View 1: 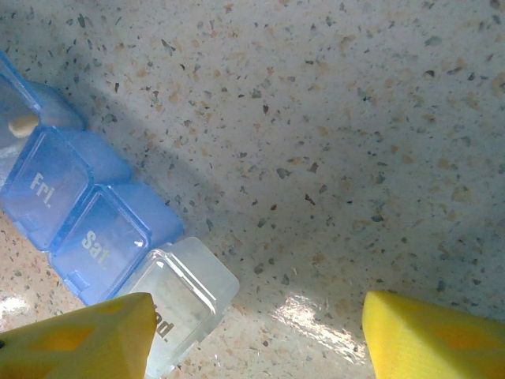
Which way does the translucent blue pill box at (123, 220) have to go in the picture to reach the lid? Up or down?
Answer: down
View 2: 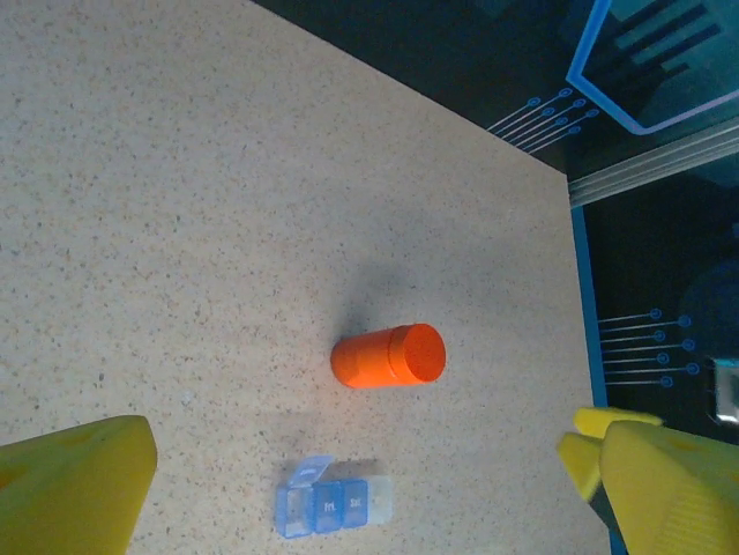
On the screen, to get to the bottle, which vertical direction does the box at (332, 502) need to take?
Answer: up
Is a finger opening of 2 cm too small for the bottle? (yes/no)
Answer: yes
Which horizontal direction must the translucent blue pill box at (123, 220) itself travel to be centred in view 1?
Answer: right
